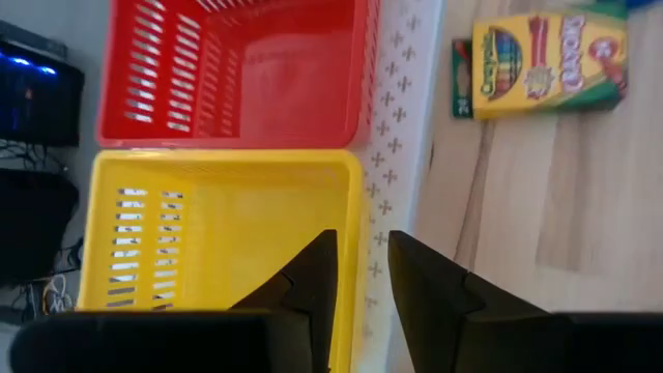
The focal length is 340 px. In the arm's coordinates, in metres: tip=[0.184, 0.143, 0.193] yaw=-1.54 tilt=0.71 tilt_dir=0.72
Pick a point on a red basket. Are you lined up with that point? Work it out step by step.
Red basket: pixel (238, 73)
Spot straight below the gripper: (461, 248)
Offset right in the image ≈ -0.128 m
Offset up in the image ≈ 0.129 m
Image right, in the arm's axes = (cos(yaw), sin(yaw)) = (cos(-1.54), sin(-1.54)) = (0.031, -1.000)
Image up, in the arm's axes = (-sin(yaw), cos(yaw)) = (1.000, 0.031)
Move = offset right × image right + offset up × image up = -0.128 × (0.031, -1.000) + 0.129 × (1.000, 0.031) = (0.125, 0.132) m
New position = tip + move = (0.184, 0.143) + (0.125, 0.132) = (0.309, 0.275) m
Length of the move = √(0.125² + 0.132²) = 0.182 m
Lined up (within 0.02 m)? 0.182 ≥ 0.02, so no
